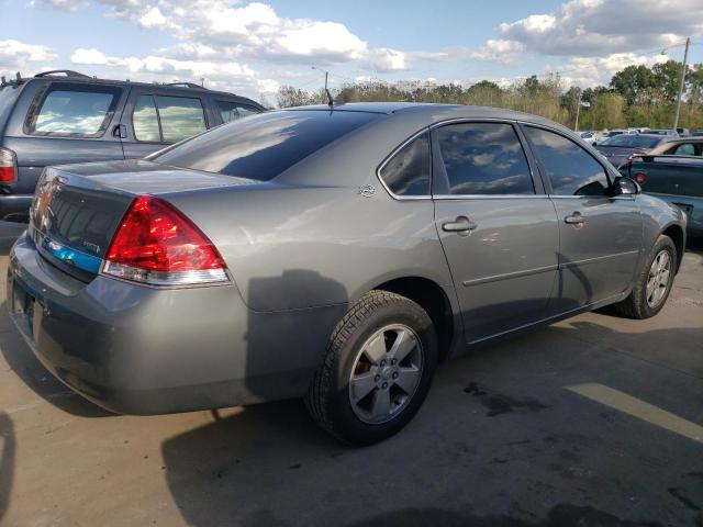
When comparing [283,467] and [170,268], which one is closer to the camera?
[170,268]

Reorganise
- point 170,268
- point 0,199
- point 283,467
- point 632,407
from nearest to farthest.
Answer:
point 170,268 → point 283,467 → point 632,407 → point 0,199

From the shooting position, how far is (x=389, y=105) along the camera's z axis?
3438 millimetres

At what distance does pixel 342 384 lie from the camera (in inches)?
104

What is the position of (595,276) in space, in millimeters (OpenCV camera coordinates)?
(1686, 87, 4129)

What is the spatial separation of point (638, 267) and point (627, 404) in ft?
5.04

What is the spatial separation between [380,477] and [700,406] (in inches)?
80.3

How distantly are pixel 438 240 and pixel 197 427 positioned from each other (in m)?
1.53

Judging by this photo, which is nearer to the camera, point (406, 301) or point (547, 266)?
point (406, 301)

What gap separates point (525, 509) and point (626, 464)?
0.68 meters

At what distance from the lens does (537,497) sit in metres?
2.53

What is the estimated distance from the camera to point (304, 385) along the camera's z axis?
261 centimetres

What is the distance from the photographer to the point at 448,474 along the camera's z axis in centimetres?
267

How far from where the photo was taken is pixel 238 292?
2318 mm

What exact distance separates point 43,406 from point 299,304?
5.46 ft

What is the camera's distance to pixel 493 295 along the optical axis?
3.34m

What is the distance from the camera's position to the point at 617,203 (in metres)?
4.27

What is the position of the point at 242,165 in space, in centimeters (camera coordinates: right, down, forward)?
(-53, -48, 290)

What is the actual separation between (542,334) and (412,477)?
2288mm

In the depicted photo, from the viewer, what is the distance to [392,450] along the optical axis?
113 inches

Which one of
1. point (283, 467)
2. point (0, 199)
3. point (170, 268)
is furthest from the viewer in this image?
point (0, 199)

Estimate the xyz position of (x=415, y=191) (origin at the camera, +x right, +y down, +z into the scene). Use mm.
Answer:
(318, -357, 2967)

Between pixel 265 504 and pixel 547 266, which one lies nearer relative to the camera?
pixel 265 504
